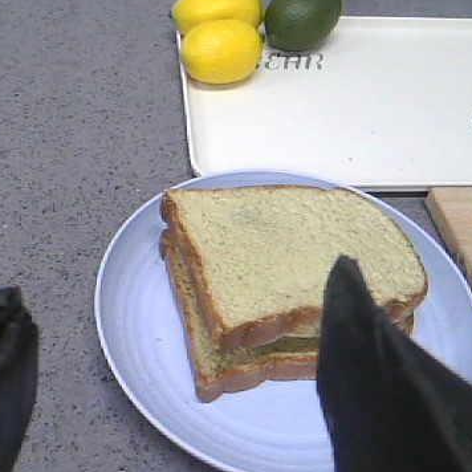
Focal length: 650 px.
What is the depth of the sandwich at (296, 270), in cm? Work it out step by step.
Physical size ≈ 14.5 cm
Edges: (175, 298), (412, 245)
Apparent size = √((412 - 175)² + (298 - 245)²) = 243 px
Depth = focal length × physical size / apparent size = 650 × 14.5 / 243 = 38.8 cm
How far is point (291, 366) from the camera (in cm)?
36.2
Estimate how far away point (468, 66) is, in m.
0.645
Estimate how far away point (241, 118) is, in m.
0.560
